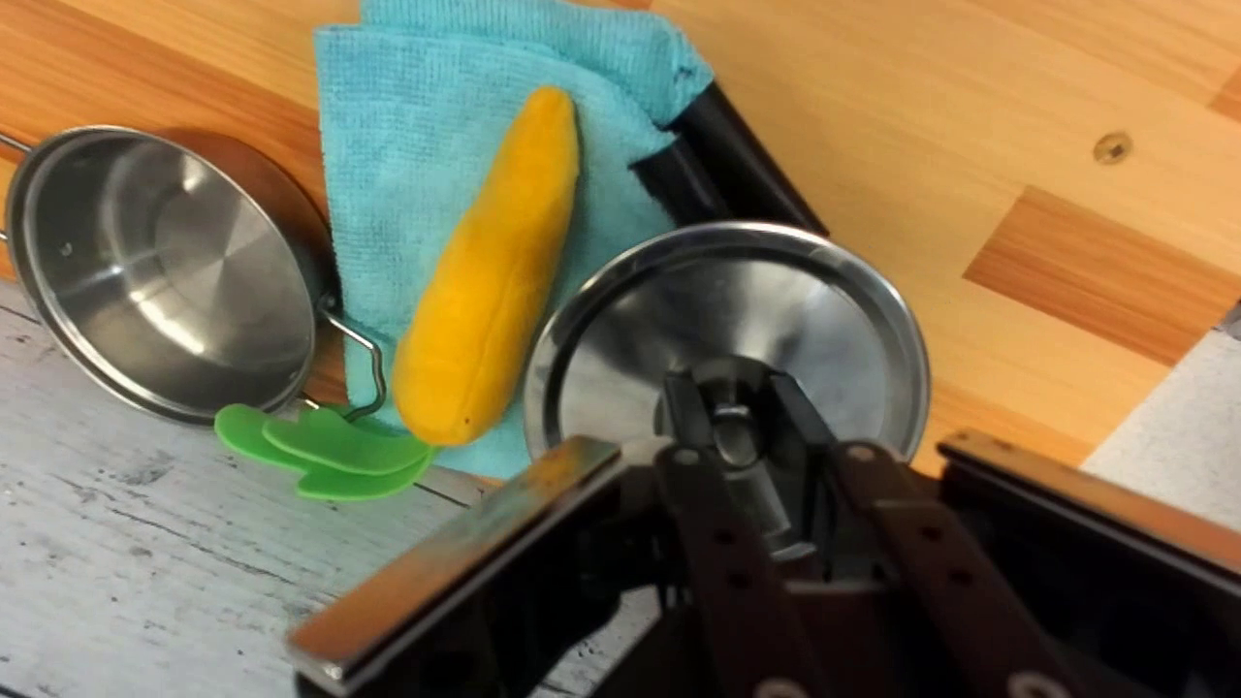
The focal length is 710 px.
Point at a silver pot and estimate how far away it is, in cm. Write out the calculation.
Location: (182, 297)
Endpoints: (186, 130), (200, 424)
Apparent size = sqrt((200 - 186)^2 + (424 - 130)^2) = 294 px
Actual size ≈ 9.3 cm
Depth = focal length * actual size / apparent size = 710 * 9.3 / 294 = 22.5 cm
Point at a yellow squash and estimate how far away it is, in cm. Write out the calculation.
Location: (462, 345)
Endpoints: (422, 438), (574, 123)
Apparent size = sqrt((574 - 422)^2 + (438 - 123)^2) = 350 px
Actual size ≈ 9.7 cm
Depth = focal length * actual size / apparent size = 710 * 9.7 / 350 = 19.7 cm
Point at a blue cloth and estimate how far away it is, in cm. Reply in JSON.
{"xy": [432, 71], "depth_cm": 19.2}
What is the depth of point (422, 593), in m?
0.09
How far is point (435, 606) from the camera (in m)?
0.09
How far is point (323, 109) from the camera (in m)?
0.20
